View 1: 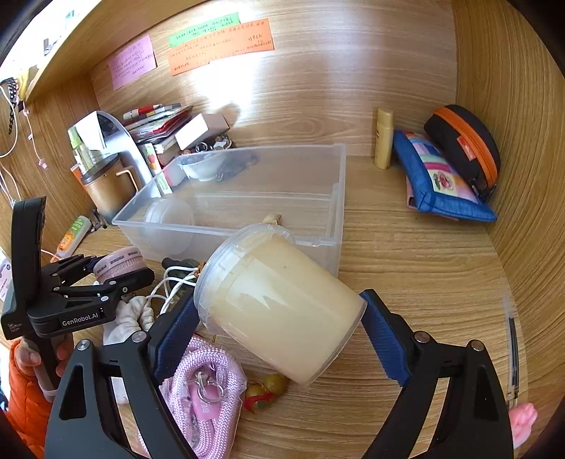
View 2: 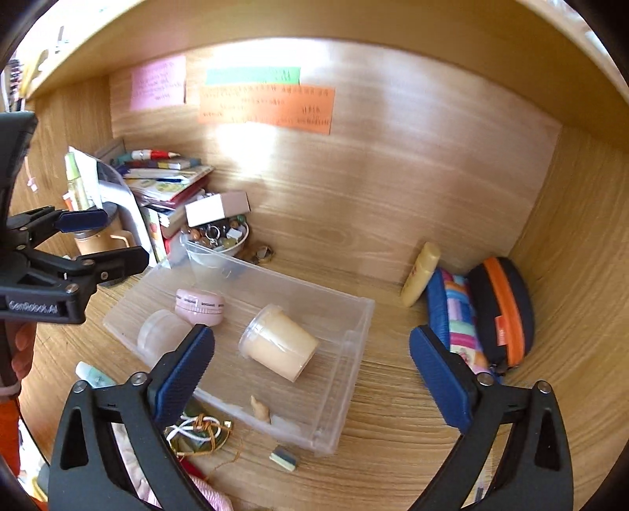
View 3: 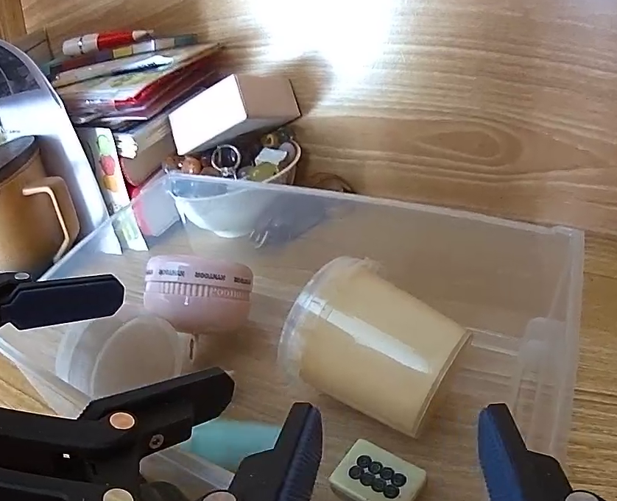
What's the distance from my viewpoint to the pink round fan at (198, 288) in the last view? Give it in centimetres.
around 22.5 centimetres
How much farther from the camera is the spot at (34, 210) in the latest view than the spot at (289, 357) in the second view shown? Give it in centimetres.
9.7 centimetres
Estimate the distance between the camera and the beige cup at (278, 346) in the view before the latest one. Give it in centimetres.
around 22.0 centimetres
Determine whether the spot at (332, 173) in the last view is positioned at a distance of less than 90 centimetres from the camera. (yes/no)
yes
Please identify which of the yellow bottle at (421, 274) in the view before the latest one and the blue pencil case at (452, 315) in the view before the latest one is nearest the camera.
the blue pencil case
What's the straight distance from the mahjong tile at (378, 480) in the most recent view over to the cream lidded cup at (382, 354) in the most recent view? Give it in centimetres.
around 5.1 centimetres
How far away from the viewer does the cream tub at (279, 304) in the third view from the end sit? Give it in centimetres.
around 8.6 centimetres
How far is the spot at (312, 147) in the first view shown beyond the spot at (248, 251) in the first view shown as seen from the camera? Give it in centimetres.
around 15.5 centimetres
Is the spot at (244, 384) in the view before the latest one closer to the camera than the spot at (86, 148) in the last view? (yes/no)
yes
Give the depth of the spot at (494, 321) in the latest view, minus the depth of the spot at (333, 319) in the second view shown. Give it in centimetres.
-5.4 centimetres
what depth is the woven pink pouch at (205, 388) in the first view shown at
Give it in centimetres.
around 11.5 centimetres
